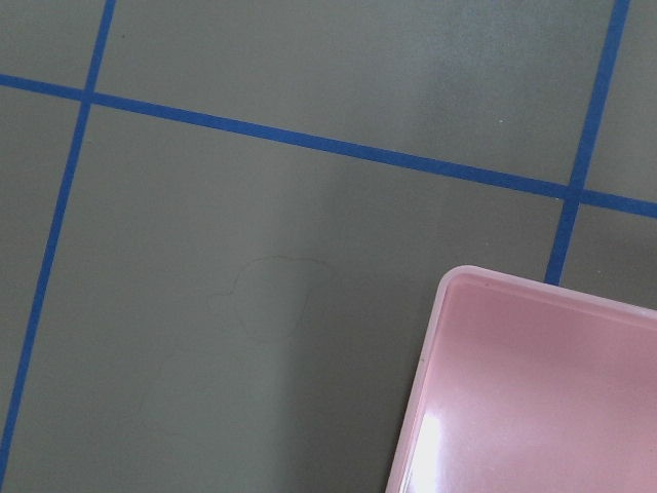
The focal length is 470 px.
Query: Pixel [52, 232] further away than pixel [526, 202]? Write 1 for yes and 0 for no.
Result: 1
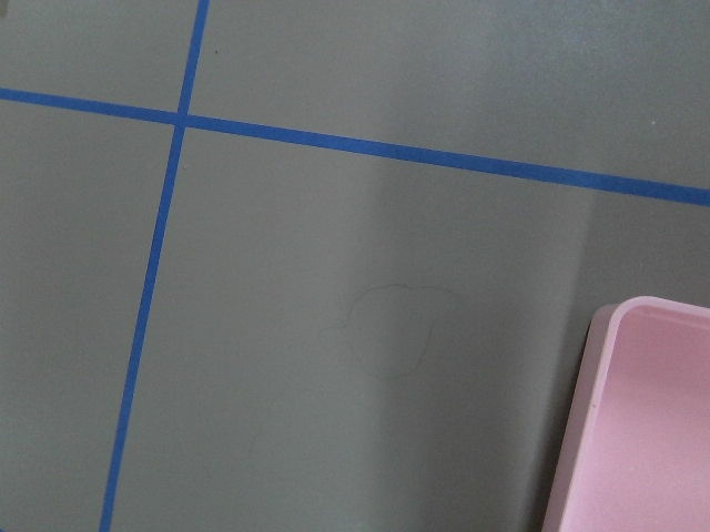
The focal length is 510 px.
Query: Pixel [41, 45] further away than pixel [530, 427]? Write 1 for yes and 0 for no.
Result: 1
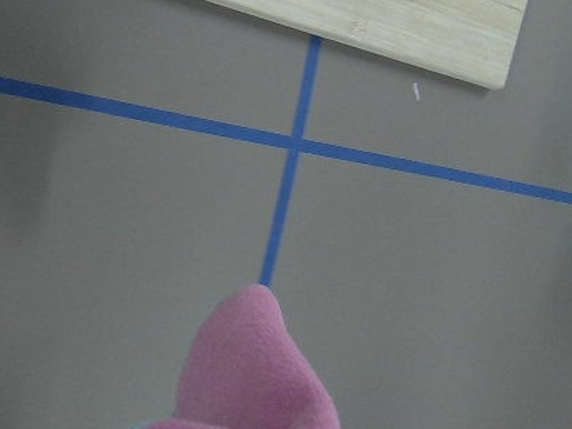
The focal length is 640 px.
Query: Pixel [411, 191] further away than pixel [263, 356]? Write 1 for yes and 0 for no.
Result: 1
